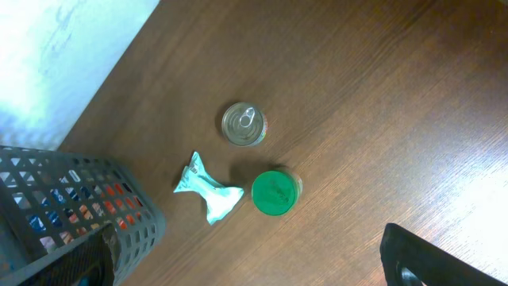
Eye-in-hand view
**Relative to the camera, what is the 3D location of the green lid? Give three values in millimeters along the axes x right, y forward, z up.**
33, 372, -64

